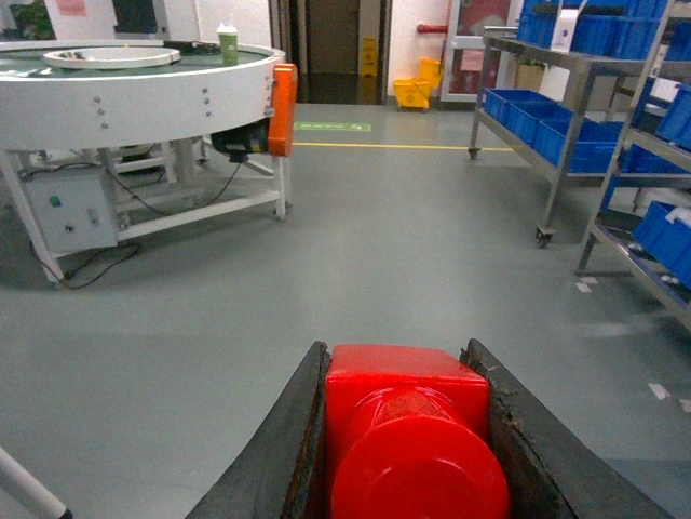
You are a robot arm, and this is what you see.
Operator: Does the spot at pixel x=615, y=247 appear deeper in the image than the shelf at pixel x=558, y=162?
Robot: no
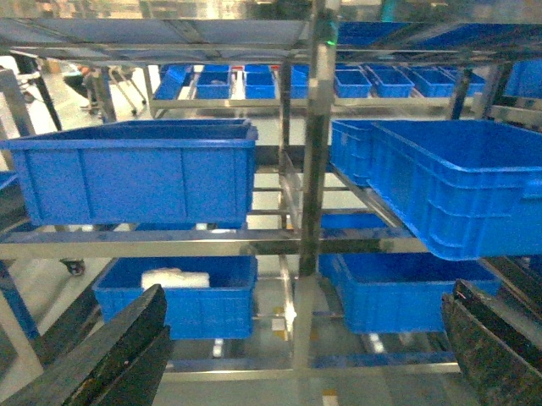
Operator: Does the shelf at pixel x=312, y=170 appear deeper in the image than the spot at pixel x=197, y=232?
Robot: no
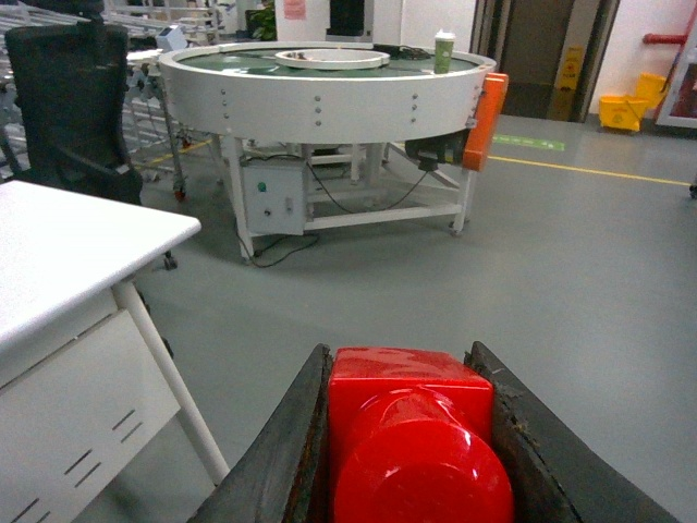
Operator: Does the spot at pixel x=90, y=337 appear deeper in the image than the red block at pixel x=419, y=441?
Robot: yes
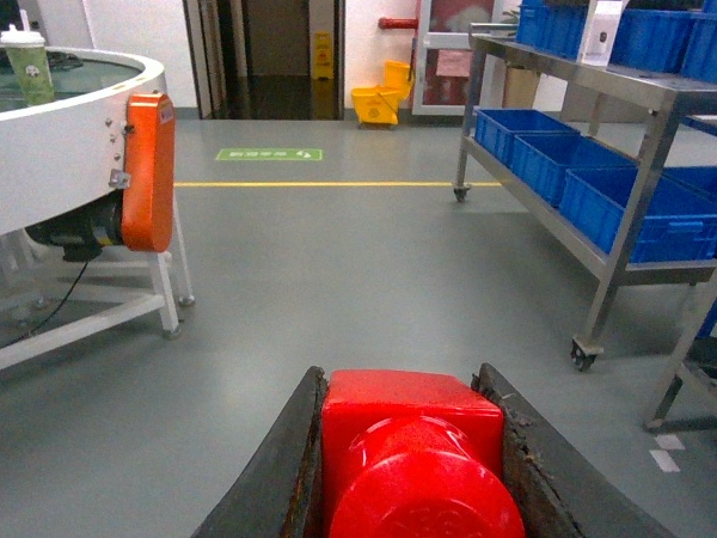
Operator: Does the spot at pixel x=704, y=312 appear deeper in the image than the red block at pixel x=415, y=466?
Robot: yes
